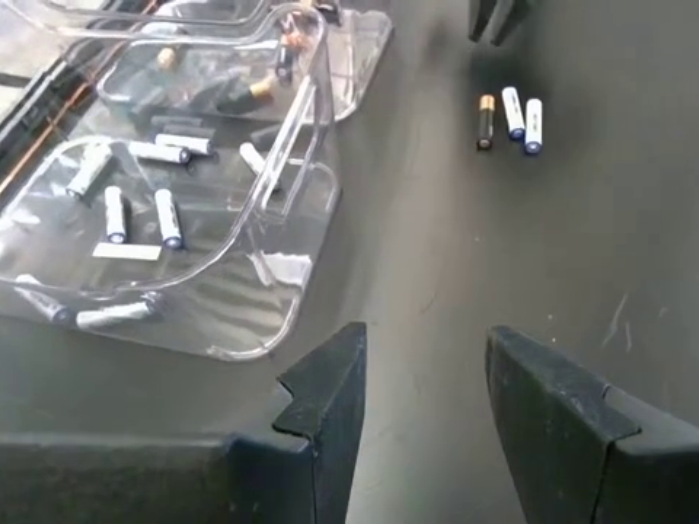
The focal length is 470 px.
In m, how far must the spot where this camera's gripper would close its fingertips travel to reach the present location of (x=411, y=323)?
0.145

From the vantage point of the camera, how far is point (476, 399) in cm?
22.5

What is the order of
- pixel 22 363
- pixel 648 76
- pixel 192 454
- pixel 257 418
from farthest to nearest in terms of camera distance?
pixel 648 76 > pixel 22 363 > pixel 257 418 > pixel 192 454

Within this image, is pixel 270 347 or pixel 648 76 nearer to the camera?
pixel 270 347

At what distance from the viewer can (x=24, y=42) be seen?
0.462 meters

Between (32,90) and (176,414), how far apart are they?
0.297 meters

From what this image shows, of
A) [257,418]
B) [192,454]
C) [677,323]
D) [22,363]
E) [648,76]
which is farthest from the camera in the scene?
[648,76]

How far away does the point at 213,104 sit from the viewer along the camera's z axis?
370mm

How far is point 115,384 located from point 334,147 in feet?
0.653

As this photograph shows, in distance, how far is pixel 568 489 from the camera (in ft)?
0.215

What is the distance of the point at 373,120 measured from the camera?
1.121 ft

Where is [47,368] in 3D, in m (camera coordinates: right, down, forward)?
(-0.168, 0.060, 0.273)

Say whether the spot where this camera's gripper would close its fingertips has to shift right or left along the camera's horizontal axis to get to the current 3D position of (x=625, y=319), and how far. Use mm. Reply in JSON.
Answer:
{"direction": "right", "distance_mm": 125}

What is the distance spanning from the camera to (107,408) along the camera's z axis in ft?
0.836

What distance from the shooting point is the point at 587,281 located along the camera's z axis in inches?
9.77

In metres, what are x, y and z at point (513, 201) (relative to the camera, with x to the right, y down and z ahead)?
(0.101, -0.037, 0.284)

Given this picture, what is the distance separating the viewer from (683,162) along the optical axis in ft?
0.920

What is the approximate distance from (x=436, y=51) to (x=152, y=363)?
0.307 meters

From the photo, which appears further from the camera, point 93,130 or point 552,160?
point 93,130

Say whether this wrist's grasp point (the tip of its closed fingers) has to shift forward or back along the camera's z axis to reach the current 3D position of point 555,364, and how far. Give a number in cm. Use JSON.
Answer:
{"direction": "back", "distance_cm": 2.9}

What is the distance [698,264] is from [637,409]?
0.772 ft

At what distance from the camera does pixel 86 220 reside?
0.326 meters

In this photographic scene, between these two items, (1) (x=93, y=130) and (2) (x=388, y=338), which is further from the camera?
(1) (x=93, y=130)

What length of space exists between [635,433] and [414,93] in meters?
0.330

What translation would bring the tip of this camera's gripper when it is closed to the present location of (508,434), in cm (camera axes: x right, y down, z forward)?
(1.2, 1.2, -2.2)

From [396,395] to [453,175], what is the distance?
14.8cm

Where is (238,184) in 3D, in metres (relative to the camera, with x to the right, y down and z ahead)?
(-0.074, -0.052, 0.323)
